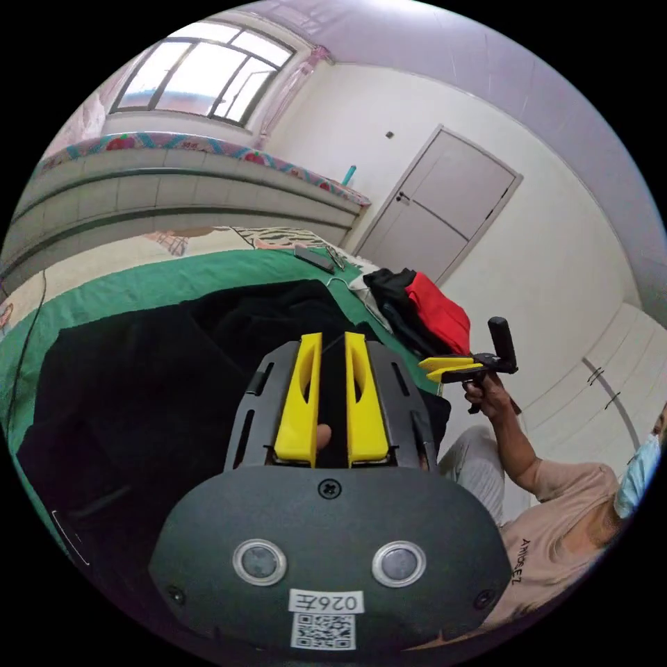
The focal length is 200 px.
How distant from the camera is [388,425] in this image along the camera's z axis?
0.071 meters

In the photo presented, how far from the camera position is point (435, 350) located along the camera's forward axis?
0.663 meters

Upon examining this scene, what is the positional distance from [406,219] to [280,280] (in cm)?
239.3

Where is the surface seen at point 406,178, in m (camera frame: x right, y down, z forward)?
(0.918, -2.107, 1.947)

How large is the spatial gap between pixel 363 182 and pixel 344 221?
68.5 centimetres

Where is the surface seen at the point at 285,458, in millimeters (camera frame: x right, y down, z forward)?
(-19, 43, 62)

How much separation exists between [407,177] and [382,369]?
9.726 ft

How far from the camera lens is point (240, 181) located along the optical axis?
0.970 metres

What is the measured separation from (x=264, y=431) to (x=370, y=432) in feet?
0.133

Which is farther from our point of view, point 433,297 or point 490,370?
point 433,297

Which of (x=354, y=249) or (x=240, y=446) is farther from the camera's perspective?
(x=354, y=249)

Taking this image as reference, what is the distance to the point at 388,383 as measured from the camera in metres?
0.088

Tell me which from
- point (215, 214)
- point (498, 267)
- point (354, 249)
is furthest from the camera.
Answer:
point (354, 249)

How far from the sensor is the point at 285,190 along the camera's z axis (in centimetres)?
131.5

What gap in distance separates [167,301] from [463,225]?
2.809 meters

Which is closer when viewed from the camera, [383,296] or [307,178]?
[383,296]

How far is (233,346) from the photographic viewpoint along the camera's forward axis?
13.11 inches

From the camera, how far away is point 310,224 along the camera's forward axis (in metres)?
1.899

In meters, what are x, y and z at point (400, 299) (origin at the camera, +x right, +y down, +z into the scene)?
(0.226, -0.146, 0.663)

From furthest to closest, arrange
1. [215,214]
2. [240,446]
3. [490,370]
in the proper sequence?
[215,214], [490,370], [240,446]

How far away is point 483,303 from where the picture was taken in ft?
6.488

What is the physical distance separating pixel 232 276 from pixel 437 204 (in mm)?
2617

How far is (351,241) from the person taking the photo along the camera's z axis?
265.2 cm
